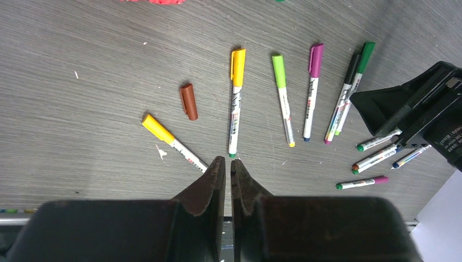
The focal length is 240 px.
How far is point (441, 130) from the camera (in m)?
0.243
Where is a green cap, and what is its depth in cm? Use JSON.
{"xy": [278, 60], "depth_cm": 27.3}
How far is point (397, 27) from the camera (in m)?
0.326
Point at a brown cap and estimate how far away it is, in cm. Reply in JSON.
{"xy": [187, 92], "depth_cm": 25.3}
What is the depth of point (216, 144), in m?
0.312
